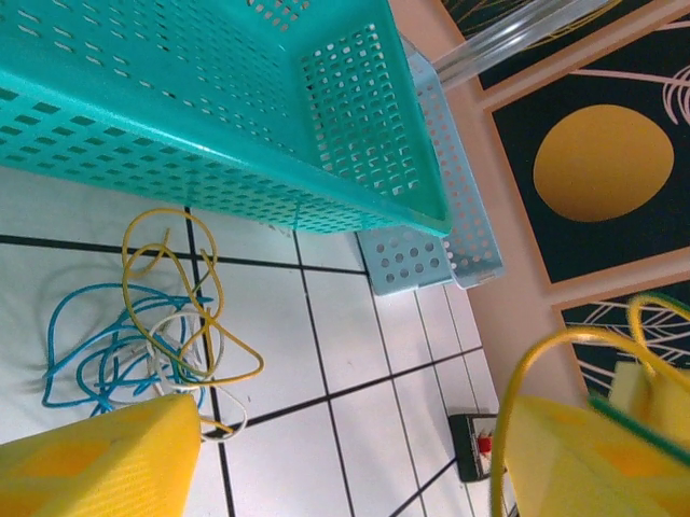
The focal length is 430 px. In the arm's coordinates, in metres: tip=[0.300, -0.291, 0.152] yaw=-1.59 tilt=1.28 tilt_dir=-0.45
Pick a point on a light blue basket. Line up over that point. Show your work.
Light blue basket: at (405, 259)
Going straight down, the gripper lands at: (46, 470)
Gap right in the image ≈ 0.213 m
Gap up in the image ≈ 0.197 m
Image right, in the arm's axes = (cos(yaw), sin(yaw)) = (cos(-1.59), sin(-1.59)) = (-0.019, -1.000)
Image up, in the arm's axes = (-sin(yaw), cos(yaw)) = (1.000, -0.019)
Move = gap right × image right + gap up × image up = 0.213 × (-0.019, -1.000) + 0.197 × (1.000, -0.019) = (0.193, -0.217) m
Target = tip + move = (0.300, -0.291) + (0.193, -0.217) = (0.493, -0.508) m
Length of the move = √(0.193² + (-0.217)²) = 0.290 m
Lined up to begin with (within 0.02 m)? 0.290 ≥ 0.02, so no
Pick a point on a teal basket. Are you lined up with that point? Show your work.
Teal basket: at (262, 110)
Going straight down, the gripper lands at: (46, 470)
Gap right in the image ≈ 0.061 m
Gap up in the image ≈ 0.279 m
Image right, in the arm's axes = (cos(yaw), sin(yaw)) = (cos(-1.59), sin(-1.59)) = (-0.019, -1.000)
Image up, in the arm's axes = (-sin(yaw), cos(yaw)) = (1.000, -0.019)
Move = gap right × image right + gap up × image up = 0.061 × (-0.019, -1.000) + 0.279 × (1.000, -0.019) = (0.278, -0.066) m
Target = tip + move = (0.300, -0.291) + (0.278, -0.066) = (0.578, -0.357) m
Length of the move = √(0.278² + (-0.066)²) = 0.286 m
Lined up (within 0.02 m)? 0.286 ≥ 0.02, so no
